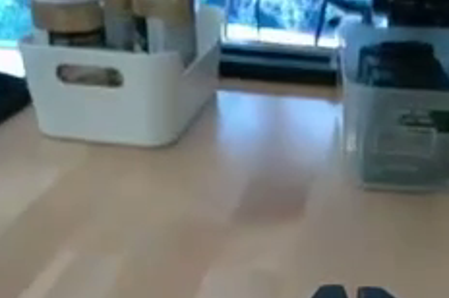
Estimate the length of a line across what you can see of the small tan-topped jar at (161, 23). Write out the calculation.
True span ~ 5.2 cm
Endpoints: (137, 24), (195, 22)
Span in pixels = sqrt((195 - 137)**2 + (24 - 22)**2) = 58 px
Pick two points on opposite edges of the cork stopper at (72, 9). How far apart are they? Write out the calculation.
True span ~ 5.4 cm
Endpoints: (31, 9), (101, 9)
Span in pixels = 101 - 31 = 70 px
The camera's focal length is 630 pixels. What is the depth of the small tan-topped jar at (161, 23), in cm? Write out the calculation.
Distance = focal length * true span / span in pixels = 630 * 5.2 / 58 = 56.5 cm
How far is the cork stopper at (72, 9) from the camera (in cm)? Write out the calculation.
Distance = focal length * true span / span in pixels = 630 * 5.4 / 70 = 48.6 cm
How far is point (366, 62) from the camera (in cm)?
48.5
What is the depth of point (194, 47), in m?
0.586
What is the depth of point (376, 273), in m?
0.377
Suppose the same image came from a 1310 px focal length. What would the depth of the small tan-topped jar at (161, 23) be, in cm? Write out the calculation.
Distance = focal length * true span / span in pixels = 1310 * 5.2 / 58 = 117.4 cm
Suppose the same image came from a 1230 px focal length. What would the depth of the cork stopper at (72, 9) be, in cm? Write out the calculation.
Distance = focal length * true span / span in pixels = 1230 * 5.4 / 70 = 94.9 cm
